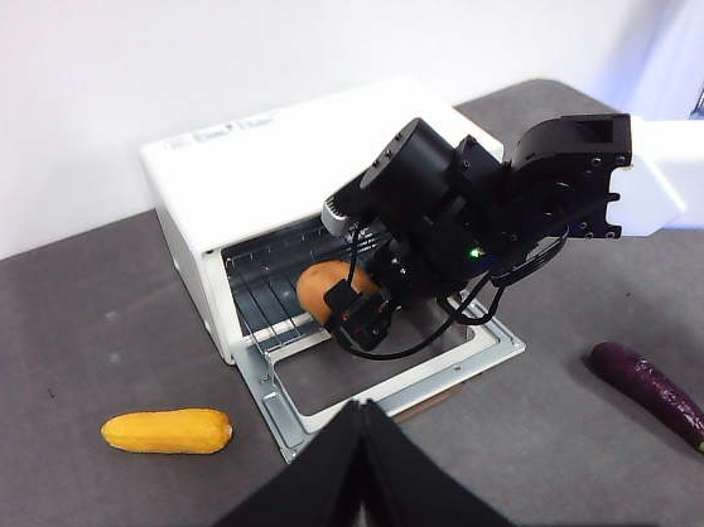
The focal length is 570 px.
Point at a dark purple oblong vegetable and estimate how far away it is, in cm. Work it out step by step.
Position in the image: (623, 368)
Edges: (653, 415), (675, 386)
Span in pixels = √((675 − 653)² + (415 − 386)²) = 36 px
True span ≈ 3.8 cm
Depth = focal length × true span / span in pixels = 570 × 3.8 / 36 = 60.2 cm
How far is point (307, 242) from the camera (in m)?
0.762
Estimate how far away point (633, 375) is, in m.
0.621
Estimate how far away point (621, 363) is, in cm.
63.2
